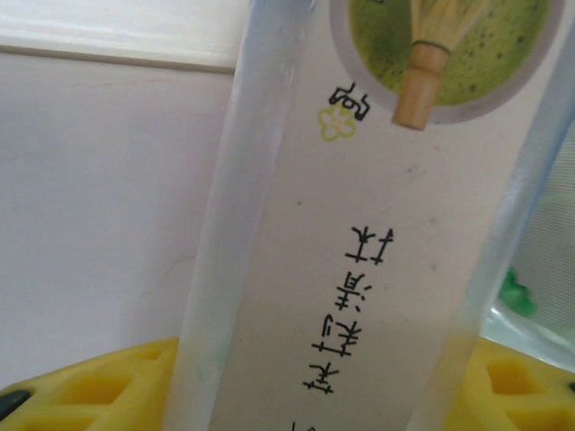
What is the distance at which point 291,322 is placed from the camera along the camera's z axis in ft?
0.200

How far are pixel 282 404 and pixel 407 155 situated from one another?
47 mm

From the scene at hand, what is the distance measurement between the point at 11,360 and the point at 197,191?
264 millimetres

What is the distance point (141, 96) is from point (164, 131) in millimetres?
67

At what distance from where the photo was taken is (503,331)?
202 mm

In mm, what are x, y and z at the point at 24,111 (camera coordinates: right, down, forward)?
(-331, -131, 449)

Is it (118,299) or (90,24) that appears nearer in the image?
(118,299)

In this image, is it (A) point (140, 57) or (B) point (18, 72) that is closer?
(B) point (18, 72)

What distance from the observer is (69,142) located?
1.479ft

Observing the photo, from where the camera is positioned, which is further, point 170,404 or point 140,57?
point 140,57

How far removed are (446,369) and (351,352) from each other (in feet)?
0.059

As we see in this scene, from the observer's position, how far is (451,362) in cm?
6.3

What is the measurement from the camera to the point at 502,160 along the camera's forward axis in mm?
56

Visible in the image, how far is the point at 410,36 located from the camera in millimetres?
54

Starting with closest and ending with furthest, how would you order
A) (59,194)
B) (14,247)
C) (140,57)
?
1. (14,247)
2. (59,194)
3. (140,57)

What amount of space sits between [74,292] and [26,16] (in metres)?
0.360

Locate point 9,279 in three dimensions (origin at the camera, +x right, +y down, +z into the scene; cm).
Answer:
(-28.8, 6.7, 36.9)

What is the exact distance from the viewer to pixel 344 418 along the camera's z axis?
6.2 centimetres

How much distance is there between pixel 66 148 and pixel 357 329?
0.493 meters

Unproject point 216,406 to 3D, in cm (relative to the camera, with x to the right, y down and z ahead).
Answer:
(-1.3, 3.4, 6.4)

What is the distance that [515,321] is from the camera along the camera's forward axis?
0.202 m

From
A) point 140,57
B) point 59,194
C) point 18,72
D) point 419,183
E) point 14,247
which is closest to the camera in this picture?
point 419,183

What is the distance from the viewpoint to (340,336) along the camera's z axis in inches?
2.39
